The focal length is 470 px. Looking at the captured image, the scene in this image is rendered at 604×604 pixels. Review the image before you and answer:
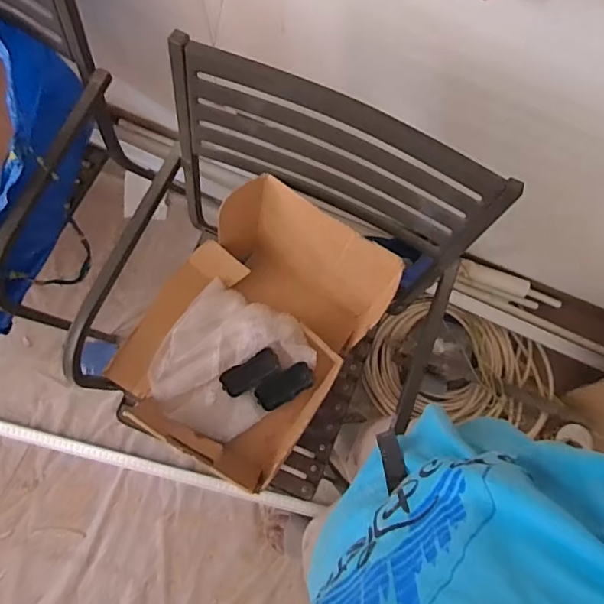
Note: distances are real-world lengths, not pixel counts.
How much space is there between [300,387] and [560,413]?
2.654 feet

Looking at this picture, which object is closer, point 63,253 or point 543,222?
point 543,222

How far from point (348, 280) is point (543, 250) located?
0.62 meters

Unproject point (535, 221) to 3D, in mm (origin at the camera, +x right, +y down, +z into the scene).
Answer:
(579, -200, 1169)

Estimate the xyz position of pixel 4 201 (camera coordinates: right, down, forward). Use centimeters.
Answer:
(-44.2, -15.0, 70.2)

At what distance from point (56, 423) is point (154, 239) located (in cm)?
55.5

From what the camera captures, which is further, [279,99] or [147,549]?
[147,549]

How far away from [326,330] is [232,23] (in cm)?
56.1

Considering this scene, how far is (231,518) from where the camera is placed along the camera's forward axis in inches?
48.54

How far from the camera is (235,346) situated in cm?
85.9

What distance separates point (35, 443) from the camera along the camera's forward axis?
122.3 centimetres

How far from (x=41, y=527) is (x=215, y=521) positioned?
0.44 meters

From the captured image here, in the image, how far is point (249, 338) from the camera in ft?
2.79

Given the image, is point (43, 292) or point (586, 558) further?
point (43, 292)

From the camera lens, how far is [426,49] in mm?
683

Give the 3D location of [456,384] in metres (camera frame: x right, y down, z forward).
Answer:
(0.410, 0.220, 1.247)

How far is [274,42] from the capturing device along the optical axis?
2.559ft

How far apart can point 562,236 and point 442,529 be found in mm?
1049

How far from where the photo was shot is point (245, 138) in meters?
0.67

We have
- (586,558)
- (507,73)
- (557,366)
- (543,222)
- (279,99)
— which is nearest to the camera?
(586,558)

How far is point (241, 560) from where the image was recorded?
1204 millimetres

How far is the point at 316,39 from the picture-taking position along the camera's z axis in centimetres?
71.9

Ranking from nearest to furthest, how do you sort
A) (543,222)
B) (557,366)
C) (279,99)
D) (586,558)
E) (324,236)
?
(586,558), (279,99), (324,236), (543,222), (557,366)
